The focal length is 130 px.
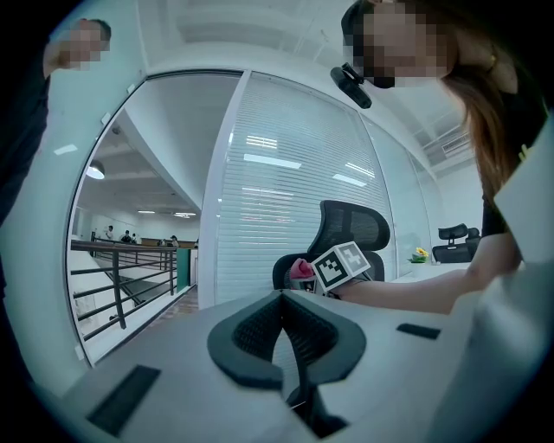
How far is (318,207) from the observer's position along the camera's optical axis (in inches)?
23.26

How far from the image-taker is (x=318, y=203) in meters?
0.60

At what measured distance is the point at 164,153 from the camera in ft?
4.83

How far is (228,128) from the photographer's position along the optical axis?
514 millimetres

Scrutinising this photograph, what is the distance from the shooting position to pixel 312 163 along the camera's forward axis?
2.111 ft

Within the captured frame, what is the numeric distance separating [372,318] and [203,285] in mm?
463

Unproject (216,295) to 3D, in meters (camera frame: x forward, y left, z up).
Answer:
(0.383, 0.206, -0.249)

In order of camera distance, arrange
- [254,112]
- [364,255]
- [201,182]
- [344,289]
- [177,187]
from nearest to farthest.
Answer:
[344,289] → [364,255] → [254,112] → [177,187] → [201,182]

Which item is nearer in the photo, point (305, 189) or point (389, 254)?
point (305, 189)

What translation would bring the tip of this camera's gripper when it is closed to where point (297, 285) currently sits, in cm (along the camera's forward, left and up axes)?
(20.9, -4.3, -11.5)

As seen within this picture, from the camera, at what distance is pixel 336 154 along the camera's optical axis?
72.4 centimetres

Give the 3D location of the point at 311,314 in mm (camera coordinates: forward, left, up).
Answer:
(66, -20, -54)

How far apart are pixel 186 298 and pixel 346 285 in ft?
9.92

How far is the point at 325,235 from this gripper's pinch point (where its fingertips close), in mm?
268

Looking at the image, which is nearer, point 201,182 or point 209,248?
point 209,248

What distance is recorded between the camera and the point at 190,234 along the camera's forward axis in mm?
3773

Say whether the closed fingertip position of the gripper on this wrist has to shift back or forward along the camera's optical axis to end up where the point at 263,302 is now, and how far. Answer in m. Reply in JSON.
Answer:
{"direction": "back", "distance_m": 0.027}

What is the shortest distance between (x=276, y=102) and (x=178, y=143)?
2265 millimetres

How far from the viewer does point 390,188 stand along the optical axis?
0.83 meters

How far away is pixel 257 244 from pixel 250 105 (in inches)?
31.19

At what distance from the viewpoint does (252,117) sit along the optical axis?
59.9 cm

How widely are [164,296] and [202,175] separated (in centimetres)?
281.3

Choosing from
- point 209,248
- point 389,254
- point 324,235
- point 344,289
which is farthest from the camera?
point 389,254

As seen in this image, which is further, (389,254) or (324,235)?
(389,254)

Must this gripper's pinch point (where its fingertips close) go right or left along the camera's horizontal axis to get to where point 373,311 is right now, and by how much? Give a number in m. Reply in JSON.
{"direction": "right", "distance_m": 0.044}

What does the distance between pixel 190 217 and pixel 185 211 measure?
0.31m

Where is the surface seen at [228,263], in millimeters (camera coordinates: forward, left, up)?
(423, 172, -144)
